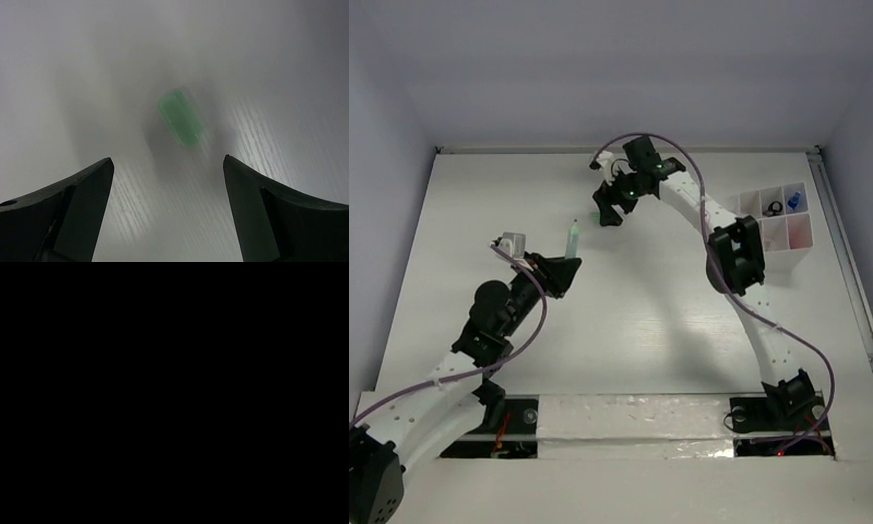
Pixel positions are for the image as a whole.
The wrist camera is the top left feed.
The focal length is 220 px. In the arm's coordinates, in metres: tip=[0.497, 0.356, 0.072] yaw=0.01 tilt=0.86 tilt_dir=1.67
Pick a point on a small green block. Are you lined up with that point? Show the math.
Small green block: at (181, 115)
Spot straight below the gripper: (173, 154)
Offset right in the image: about 0.007 m
Offset up in the image: about 0.031 m
Image right, in the arm's axes = (cos(yaw), sin(yaw)) = (cos(0.01), sin(0.01)) = (1.000, 0.010)
Image up, in the arm's axes = (-sin(yaw), cos(yaw)) = (-0.010, 1.000)
Move = offset right * image right + offset up * image up = 0.007 * (1.000, 0.010) + 0.031 * (-0.010, 1.000) = (0.007, 0.031) m
Goal = tip + move = (0.497, 0.356) + (0.007, 0.031) = (0.504, 0.387) m
Length of the move = sqrt(0.007^2 + 0.031^2) = 0.032 m
Lined up (within 0.02 m)? 0.032 >= 0.02, so no
